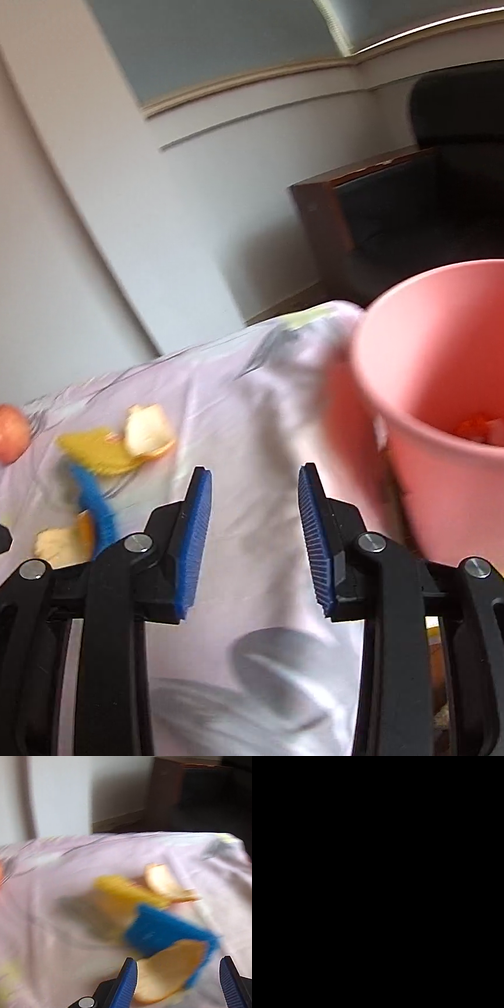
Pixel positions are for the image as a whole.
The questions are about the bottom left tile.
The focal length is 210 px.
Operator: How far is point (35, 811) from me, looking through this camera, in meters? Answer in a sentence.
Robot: Point (35, 811) is at a depth of 0.82 m.
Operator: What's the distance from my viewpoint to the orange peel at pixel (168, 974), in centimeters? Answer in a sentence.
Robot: The orange peel at pixel (168, 974) sits 18 cm from the camera.
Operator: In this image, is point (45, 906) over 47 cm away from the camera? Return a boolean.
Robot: False
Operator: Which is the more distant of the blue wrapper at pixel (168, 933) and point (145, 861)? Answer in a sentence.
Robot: Checking the blue wrapper at pixel (168, 933) against point (145, 861), the farther from the camera turns out to be point (145, 861).
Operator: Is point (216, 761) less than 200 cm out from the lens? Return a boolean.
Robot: True
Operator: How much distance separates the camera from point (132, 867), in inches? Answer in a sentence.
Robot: Looking through the camera, point (132, 867) is about 12 in away.
